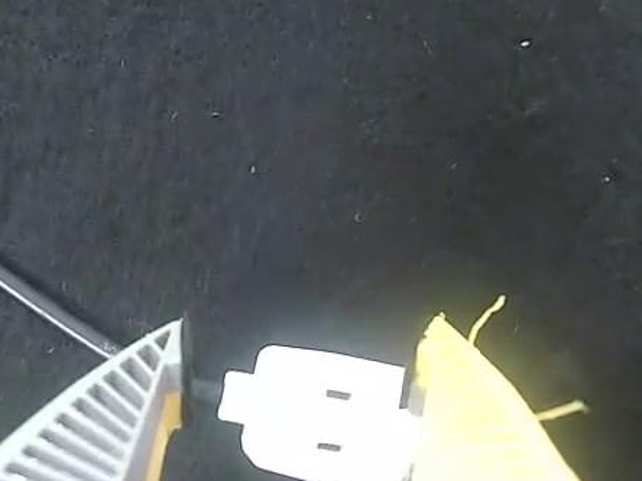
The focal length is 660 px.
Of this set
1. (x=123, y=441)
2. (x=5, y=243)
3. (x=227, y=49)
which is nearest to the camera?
(x=123, y=441)

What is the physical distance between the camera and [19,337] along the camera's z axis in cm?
15.4

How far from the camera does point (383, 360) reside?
17.8 cm

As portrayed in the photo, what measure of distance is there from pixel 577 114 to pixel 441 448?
0.143 metres

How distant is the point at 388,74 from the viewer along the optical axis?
0.188 meters

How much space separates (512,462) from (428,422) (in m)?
0.012

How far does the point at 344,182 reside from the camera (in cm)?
18.1

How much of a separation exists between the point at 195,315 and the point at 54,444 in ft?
0.247

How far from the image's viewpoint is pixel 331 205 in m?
0.179

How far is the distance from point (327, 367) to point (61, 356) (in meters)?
0.066

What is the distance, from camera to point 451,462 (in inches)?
3.41

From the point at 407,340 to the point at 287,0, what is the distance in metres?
0.099

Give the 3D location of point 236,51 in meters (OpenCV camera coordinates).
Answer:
(-0.023, -0.051, 0.177)

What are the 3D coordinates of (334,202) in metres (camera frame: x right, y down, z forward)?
(0.004, -0.010, 0.180)

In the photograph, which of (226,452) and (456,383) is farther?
(226,452)

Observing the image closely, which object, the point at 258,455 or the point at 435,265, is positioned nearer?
the point at 258,455

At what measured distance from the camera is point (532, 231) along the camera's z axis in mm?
194

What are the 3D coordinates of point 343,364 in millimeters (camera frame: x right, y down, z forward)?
(6, 31, 165)

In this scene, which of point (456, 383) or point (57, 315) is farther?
point (57, 315)

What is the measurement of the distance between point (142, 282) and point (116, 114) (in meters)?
0.044

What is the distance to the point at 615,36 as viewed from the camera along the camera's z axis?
0.685 ft

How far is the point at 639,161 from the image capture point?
20.6 cm

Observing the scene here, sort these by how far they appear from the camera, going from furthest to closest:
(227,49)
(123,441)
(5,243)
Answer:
(227,49) > (5,243) > (123,441)
